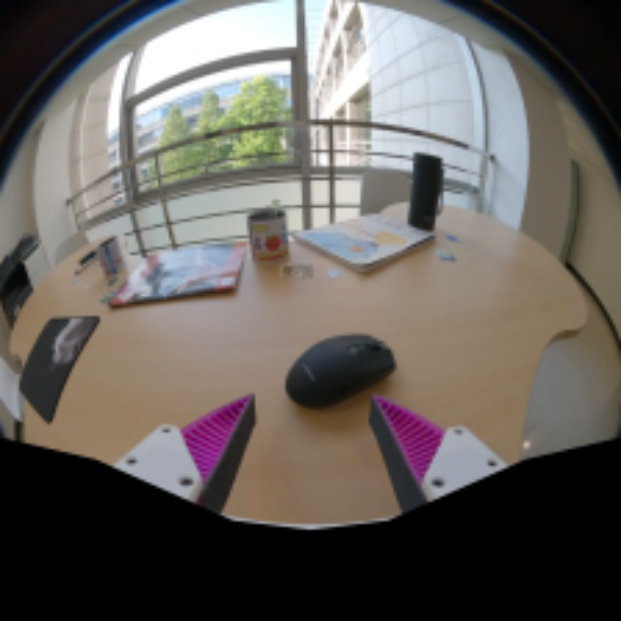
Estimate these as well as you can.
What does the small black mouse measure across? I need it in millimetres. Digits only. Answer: 54
